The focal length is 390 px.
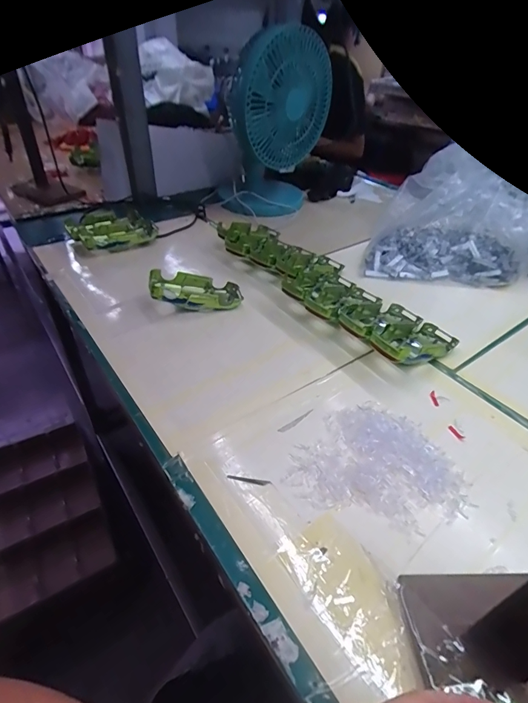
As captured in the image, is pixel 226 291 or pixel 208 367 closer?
pixel 208 367

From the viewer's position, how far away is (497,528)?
330 millimetres

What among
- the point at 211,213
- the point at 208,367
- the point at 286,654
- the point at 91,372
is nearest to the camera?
the point at 286,654

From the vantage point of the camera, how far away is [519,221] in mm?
600

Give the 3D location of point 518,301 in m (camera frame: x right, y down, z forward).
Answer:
(0.395, -0.078, 0.602)

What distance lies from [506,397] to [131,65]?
2.673ft

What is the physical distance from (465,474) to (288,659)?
0.224 meters

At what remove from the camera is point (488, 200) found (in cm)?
60.8

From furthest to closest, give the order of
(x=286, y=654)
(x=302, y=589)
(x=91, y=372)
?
(x=91, y=372) > (x=302, y=589) > (x=286, y=654)

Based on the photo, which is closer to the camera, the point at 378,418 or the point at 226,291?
the point at 378,418

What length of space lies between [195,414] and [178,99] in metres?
1.506

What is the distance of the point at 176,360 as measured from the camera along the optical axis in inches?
18.81

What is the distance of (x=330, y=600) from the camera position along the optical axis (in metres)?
0.282

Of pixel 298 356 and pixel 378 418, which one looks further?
pixel 298 356

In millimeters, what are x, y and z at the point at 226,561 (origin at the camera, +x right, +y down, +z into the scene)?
(-29, 162, 300)

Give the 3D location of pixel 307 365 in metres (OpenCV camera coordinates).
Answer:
(0.054, 0.017, 0.475)

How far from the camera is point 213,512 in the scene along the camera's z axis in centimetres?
33.1

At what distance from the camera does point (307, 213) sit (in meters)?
0.850

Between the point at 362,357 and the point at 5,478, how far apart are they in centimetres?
95.6

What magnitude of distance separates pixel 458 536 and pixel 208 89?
1748mm

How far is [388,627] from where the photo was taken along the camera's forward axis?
0.271 metres

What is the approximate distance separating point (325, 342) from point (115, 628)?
954 millimetres

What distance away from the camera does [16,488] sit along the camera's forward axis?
3.119 feet
